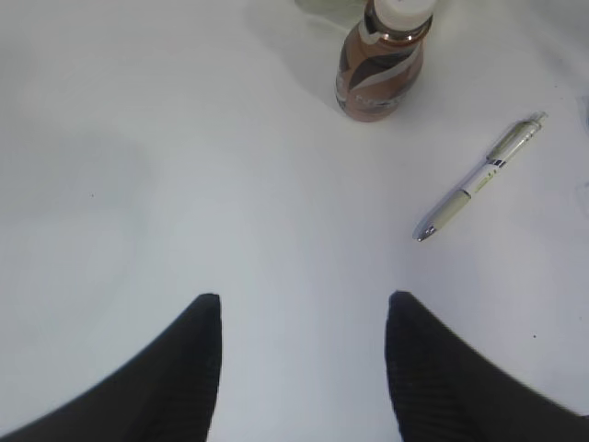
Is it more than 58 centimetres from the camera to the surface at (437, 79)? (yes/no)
No
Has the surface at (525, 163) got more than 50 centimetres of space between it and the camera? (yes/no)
No
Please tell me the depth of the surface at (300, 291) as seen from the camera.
Approximately 37.7 centimetres
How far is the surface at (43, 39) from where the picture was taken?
Approximately 39.9 centimetres
